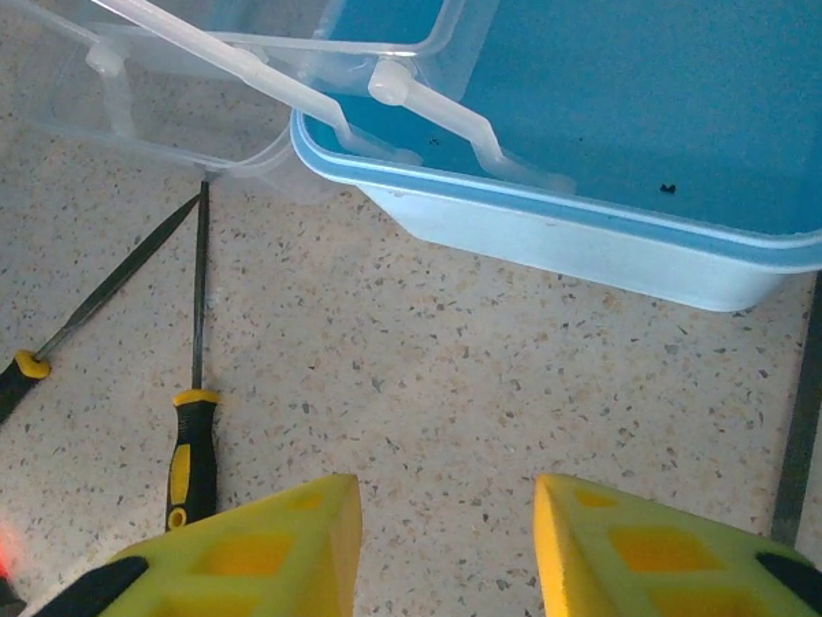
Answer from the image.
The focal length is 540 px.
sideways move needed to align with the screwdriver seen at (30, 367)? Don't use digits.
twenty centimetres to the left
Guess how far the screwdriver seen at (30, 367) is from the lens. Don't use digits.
twenty-five centimetres
